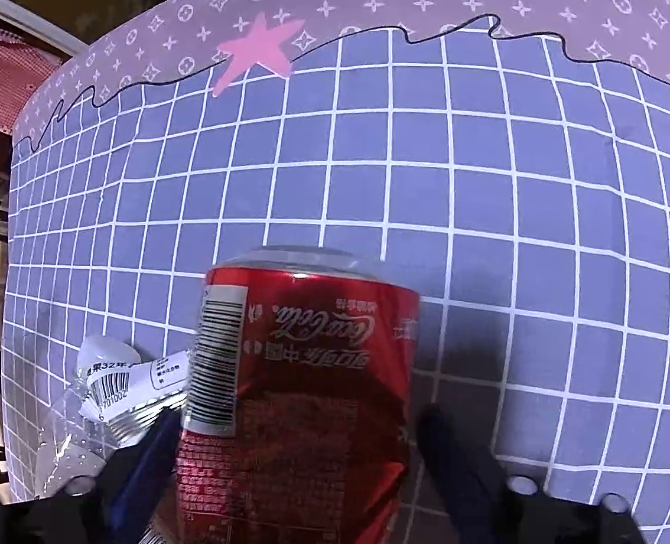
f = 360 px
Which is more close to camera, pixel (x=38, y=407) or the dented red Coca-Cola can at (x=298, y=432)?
The dented red Coca-Cola can at (x=298, y=432).
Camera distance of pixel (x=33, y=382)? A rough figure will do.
0.21 m.
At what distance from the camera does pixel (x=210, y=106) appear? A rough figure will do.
0.19 m.
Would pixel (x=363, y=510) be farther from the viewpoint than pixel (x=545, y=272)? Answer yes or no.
No.
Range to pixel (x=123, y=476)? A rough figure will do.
0.06 m.
